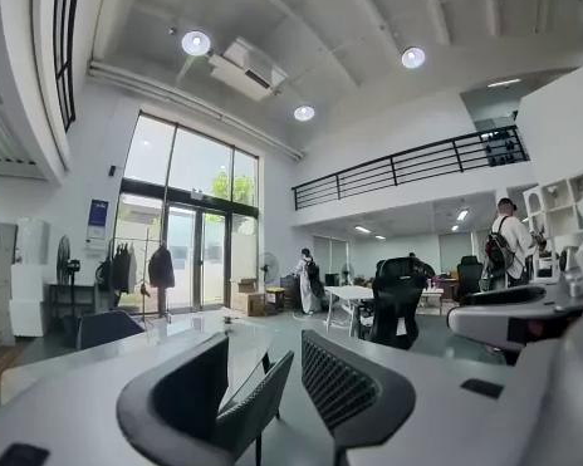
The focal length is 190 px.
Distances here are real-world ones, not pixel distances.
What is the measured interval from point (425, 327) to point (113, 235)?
19.972 feet

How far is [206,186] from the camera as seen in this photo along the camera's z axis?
4435mm

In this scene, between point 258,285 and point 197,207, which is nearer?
point 197,207

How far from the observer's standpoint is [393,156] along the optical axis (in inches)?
171.95

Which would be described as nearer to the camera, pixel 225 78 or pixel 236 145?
pixel 225 78

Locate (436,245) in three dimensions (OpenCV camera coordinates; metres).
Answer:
(5.242, 0.408, 6.131)

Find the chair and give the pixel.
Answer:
(265, 402)

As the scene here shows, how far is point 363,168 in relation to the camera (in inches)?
195.87

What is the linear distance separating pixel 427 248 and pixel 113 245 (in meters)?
9.033

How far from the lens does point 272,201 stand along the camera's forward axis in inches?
226.06

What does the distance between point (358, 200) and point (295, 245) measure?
7.998ft

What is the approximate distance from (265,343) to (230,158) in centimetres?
525.6

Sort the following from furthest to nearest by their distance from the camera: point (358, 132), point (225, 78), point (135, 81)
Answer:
1. point (358, 132)
2. point (225, 78)
3. point (135, 81)

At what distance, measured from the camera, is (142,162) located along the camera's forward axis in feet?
10.576

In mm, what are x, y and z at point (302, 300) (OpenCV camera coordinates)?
(288, 1695, 4607)

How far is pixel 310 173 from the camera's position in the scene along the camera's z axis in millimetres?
6140

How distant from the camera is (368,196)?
489.1 cm

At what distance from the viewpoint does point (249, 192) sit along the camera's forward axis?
5514 millimetres
